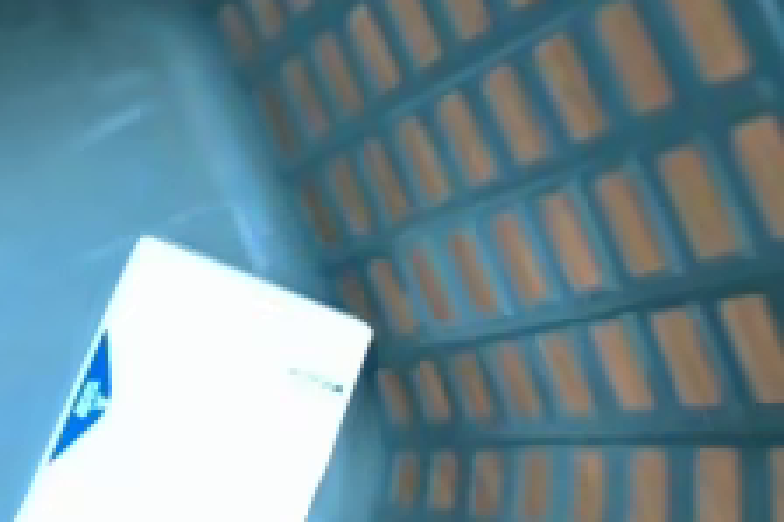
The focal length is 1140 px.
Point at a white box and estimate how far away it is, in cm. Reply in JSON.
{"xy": [166, 502], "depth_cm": 33.7}
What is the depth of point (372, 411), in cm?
38.2
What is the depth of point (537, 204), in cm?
29.2
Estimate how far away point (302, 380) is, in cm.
35.6
